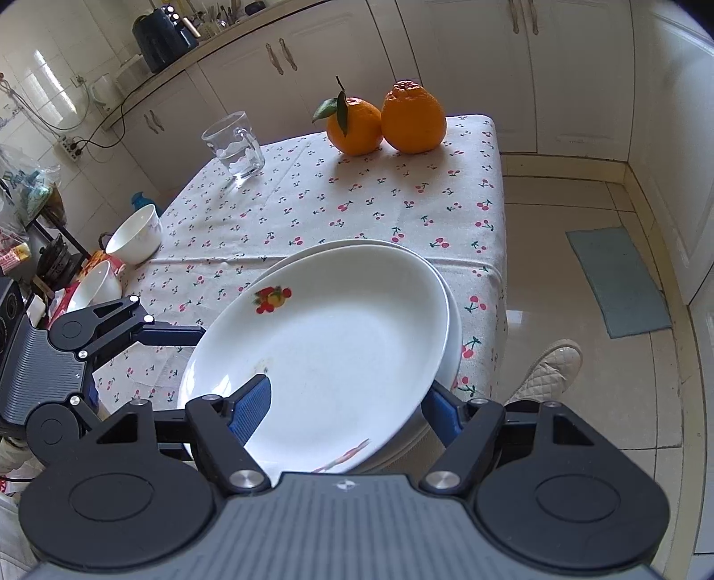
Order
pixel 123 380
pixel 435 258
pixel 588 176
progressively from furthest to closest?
pixel 588 176 > pixel 123 380 > pixel 435 258

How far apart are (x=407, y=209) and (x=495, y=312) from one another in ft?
0.466

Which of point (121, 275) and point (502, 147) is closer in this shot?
point (121, 275)

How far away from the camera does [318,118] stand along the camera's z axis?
0.356 metres

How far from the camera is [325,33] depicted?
2.733 feet

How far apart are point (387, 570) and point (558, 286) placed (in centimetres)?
95.3

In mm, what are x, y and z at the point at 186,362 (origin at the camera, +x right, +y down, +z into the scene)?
(-157, 55, 298)

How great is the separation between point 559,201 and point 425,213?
0.957m

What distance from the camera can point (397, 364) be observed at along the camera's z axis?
0.549 ft

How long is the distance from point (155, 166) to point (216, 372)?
1.960 metres

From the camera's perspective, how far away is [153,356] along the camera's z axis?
1.057ft

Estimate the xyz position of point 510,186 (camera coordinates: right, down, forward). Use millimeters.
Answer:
(601, -440, 1054)

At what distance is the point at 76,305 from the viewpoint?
400 millimetres

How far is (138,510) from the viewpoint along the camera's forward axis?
4.2cm

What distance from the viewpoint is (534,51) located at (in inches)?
26.10

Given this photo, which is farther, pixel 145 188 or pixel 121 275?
pixel 145 188

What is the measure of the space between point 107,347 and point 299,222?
9.62 inches

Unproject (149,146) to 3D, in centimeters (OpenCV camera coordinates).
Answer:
(-110.8, -90.1, 147.4)

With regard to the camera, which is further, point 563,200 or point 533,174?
point 533,174

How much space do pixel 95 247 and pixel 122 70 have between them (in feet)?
3.290

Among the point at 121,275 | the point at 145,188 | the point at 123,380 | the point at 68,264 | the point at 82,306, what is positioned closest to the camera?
the point at 123,380

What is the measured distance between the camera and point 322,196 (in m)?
0.385

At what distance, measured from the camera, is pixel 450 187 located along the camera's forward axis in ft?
1.051
